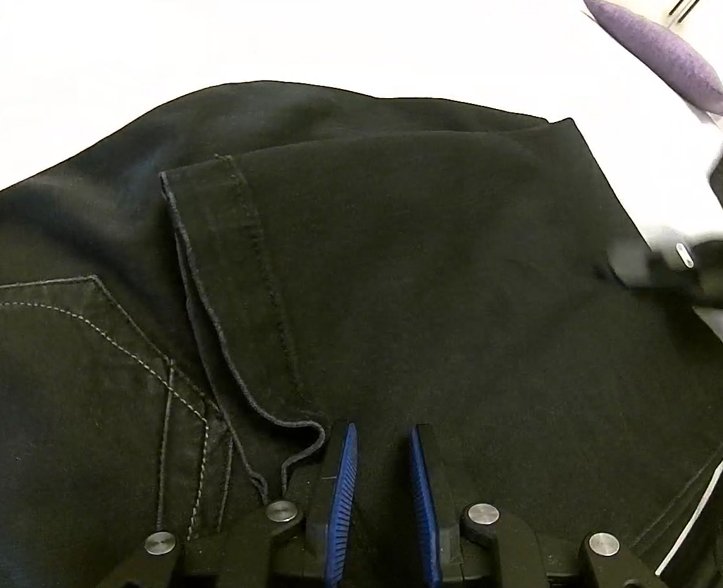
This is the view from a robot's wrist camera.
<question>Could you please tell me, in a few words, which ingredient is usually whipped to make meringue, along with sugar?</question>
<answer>Egg whites</answer>
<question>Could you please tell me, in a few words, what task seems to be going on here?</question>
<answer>Folding a pair of pants</answer>
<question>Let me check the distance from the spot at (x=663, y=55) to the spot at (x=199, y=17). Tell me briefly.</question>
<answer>About 91 centimetres apart.</answer>
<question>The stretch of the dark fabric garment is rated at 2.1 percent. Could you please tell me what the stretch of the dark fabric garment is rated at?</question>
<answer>2.1 percent</answer>
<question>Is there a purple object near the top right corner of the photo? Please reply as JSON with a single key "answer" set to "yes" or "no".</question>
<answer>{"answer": "yes"}</answer>
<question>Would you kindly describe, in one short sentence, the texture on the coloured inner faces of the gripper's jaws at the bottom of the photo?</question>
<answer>They have fine ridges running across them.</answer>
